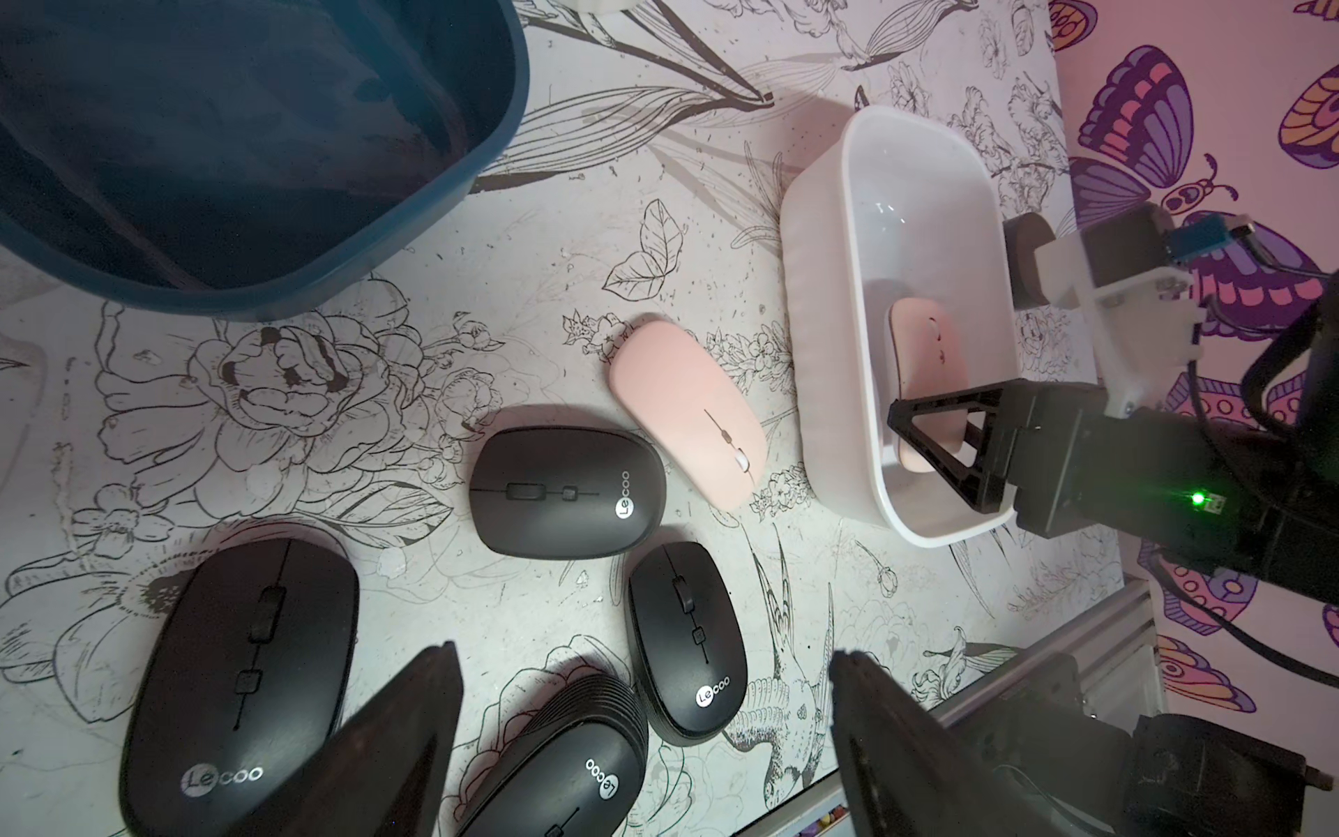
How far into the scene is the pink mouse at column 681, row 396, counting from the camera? 9.8 in
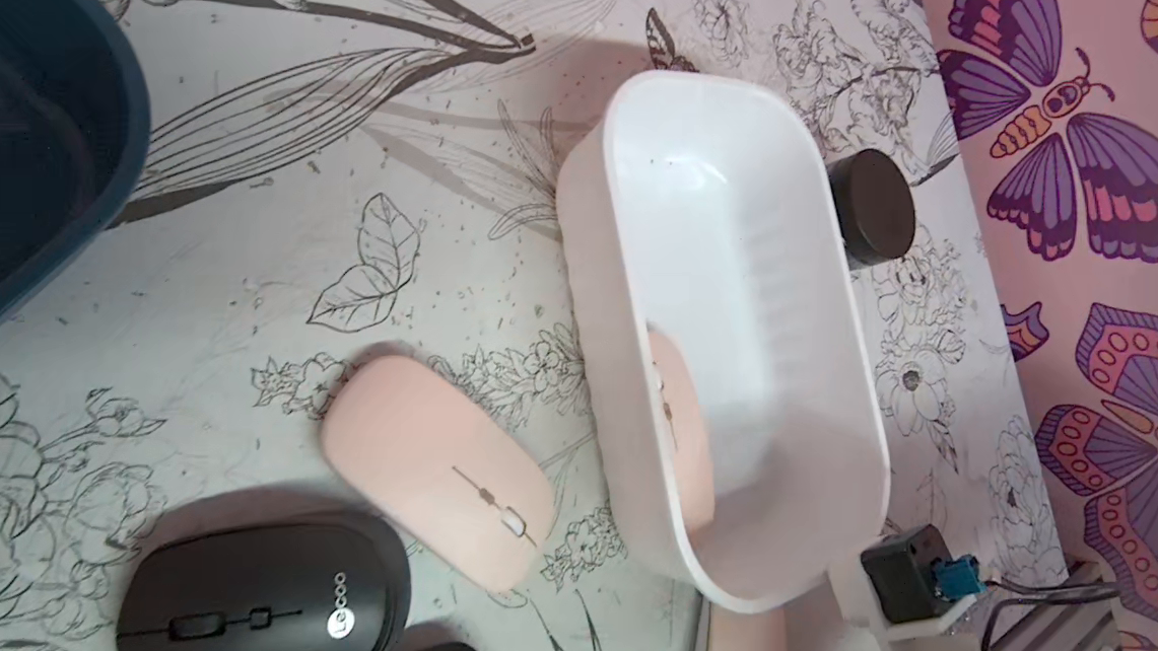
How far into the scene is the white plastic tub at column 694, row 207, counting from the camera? 16.7 in
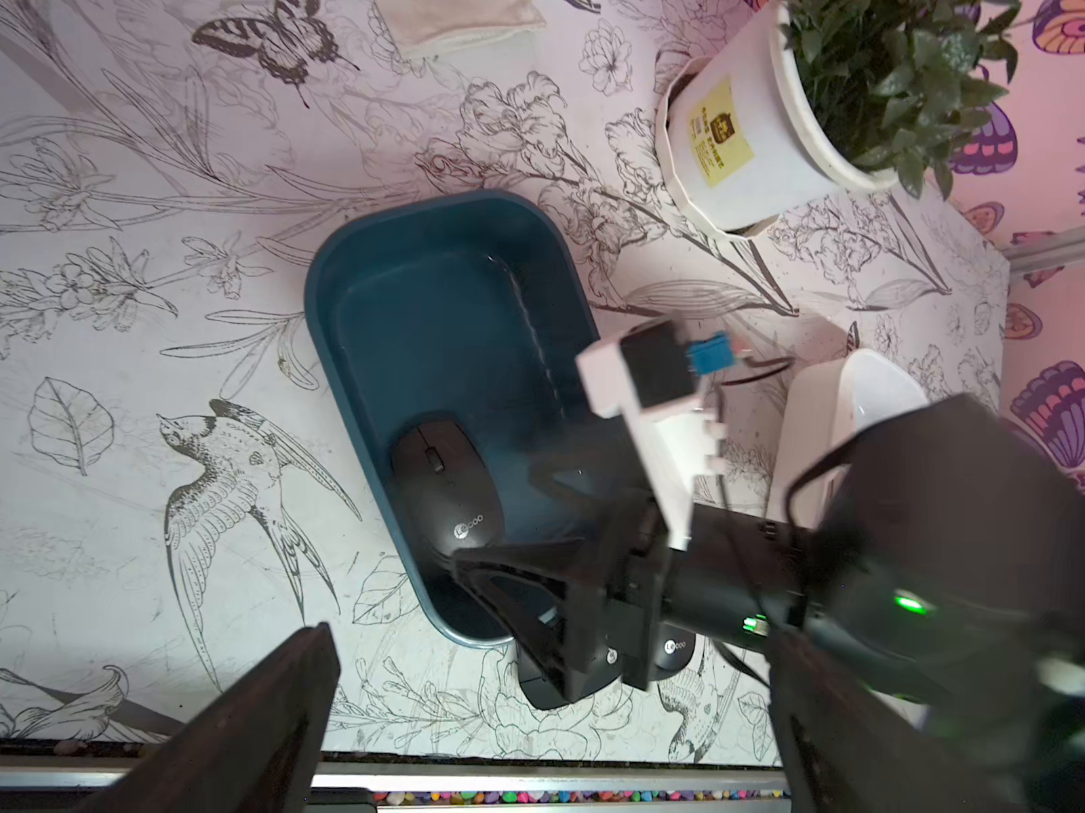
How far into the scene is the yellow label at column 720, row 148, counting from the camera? 14.5 in
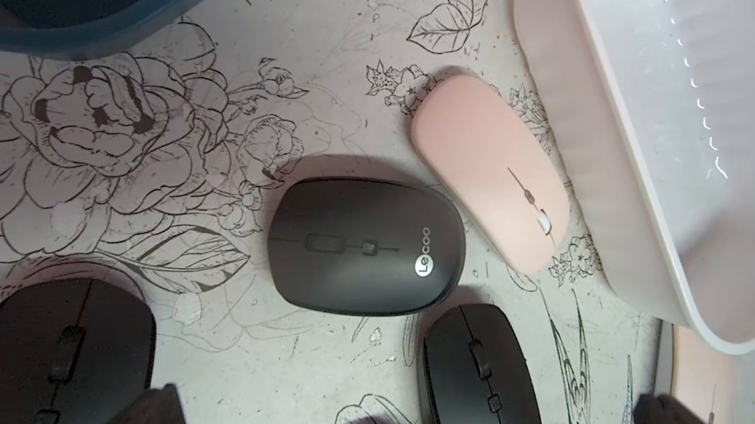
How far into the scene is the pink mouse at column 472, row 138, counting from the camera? 9.8 in
